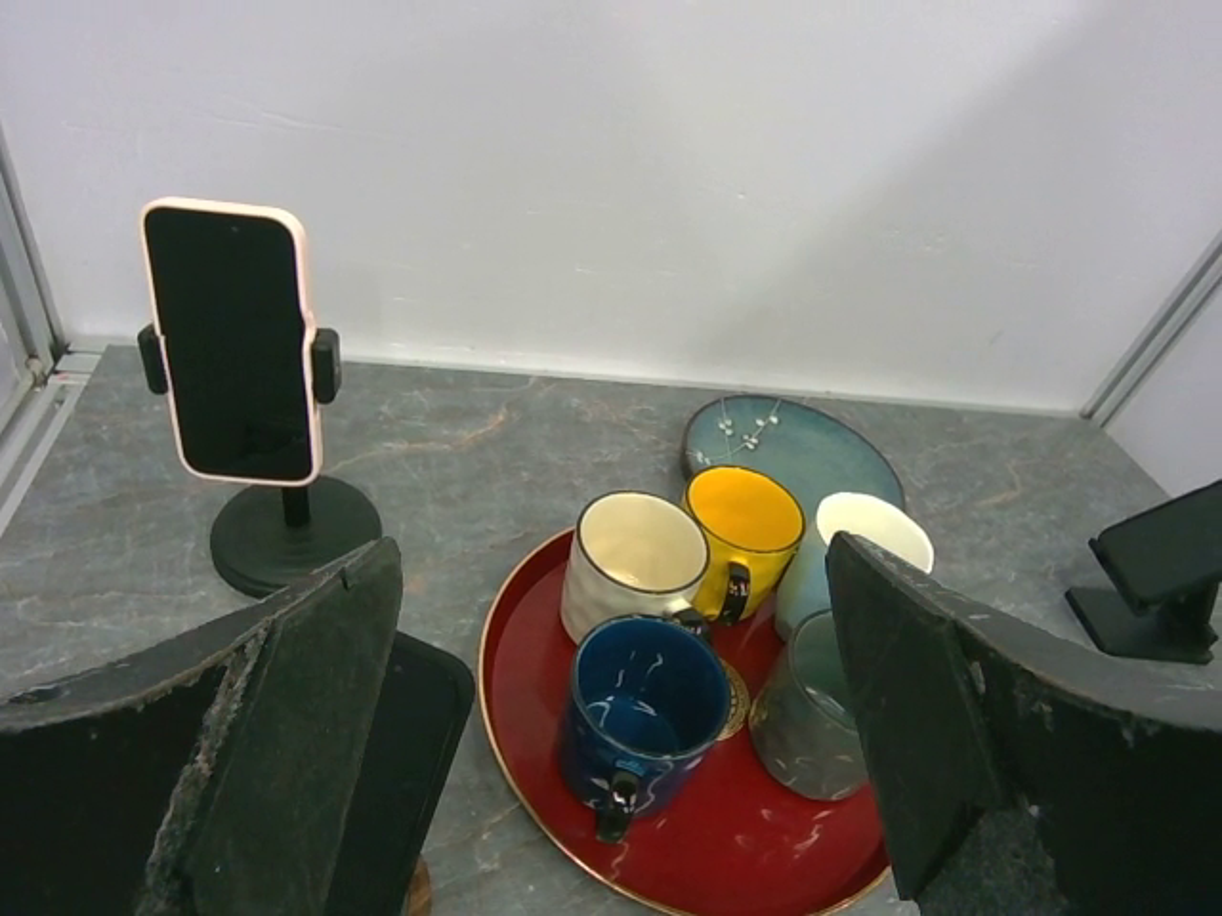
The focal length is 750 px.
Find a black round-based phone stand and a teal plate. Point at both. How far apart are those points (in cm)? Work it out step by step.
Black round-based phone stand: at (273, 535), depth: about 50.9 cm
Teal plate: at (787, 439), depth: about 74.1 cm
Difference across the image: about 40.8 cm
Depth difference = 74.1 - 50.9 = 23.2 cm
Straight-line distance = sqrt(difference across the image^2 + depth difference^2) = sqrt(40.8^2 + 23.2^2) = 46.9 cm
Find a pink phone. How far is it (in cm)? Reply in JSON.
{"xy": [226, 262], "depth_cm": 35.8}
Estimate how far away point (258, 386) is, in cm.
39.1
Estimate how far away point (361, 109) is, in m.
0.593
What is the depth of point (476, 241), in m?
0.682
